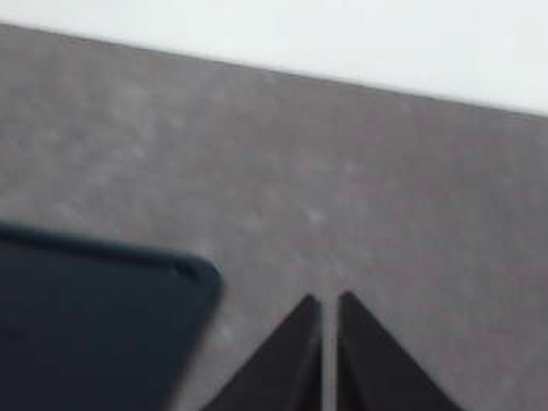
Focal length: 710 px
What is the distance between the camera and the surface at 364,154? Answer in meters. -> 0.589 meters
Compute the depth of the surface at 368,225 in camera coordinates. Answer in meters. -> 0.497 meters
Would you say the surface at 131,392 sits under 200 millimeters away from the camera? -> nope
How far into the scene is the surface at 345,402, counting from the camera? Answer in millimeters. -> 106 millimeters
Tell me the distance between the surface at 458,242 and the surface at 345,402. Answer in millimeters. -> 399 millimeters
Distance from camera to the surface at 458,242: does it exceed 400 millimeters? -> yep
